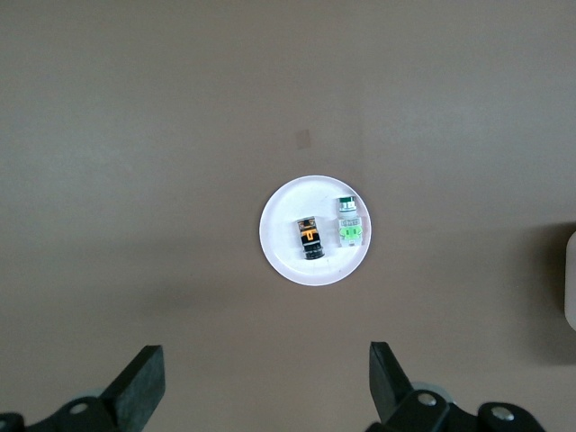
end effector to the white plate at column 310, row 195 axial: 42.8 centimeters.
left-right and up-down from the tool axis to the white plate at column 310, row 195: 4.3 centimeters to the right, 6.5 centimeters up.
